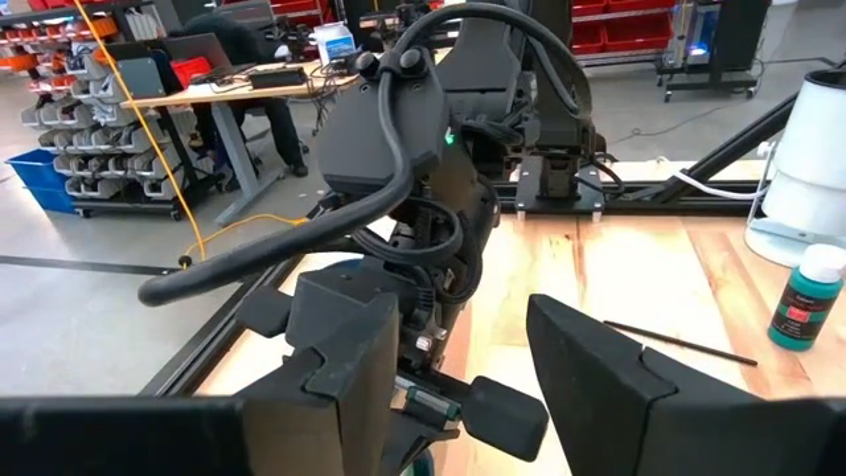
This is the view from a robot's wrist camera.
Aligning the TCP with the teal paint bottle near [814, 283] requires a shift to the right.
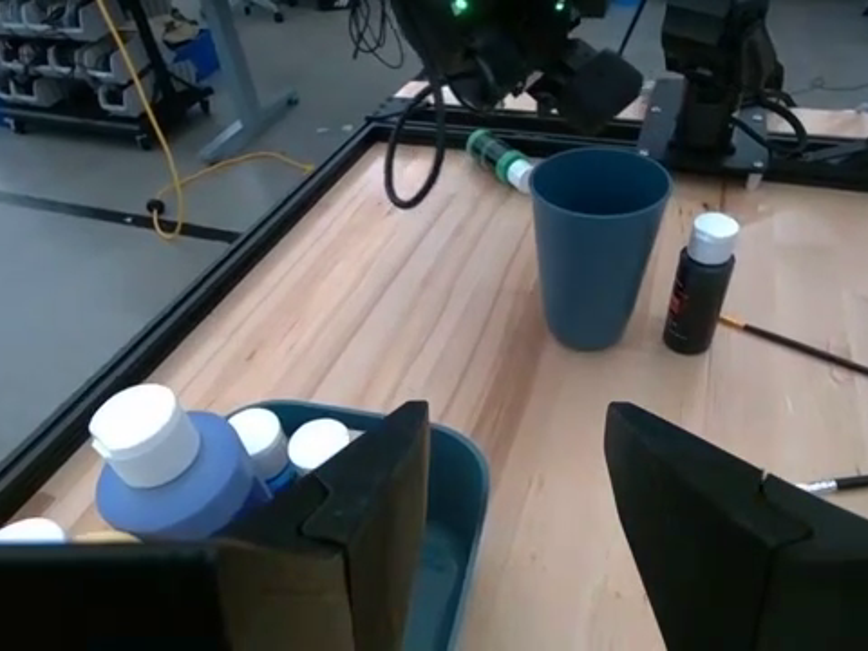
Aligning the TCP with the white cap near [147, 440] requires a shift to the left.
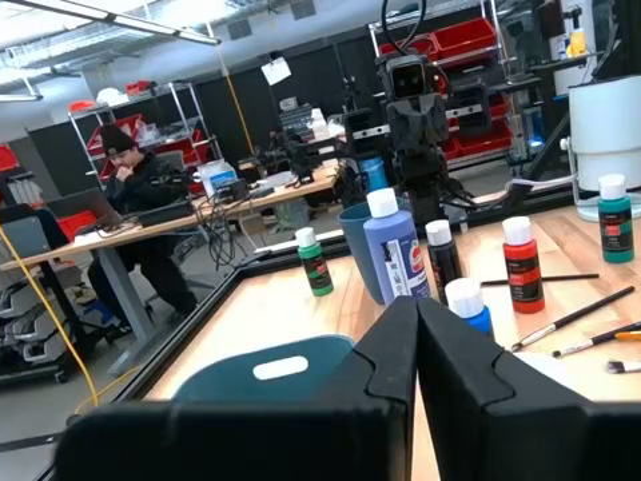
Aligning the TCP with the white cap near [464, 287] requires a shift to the right.
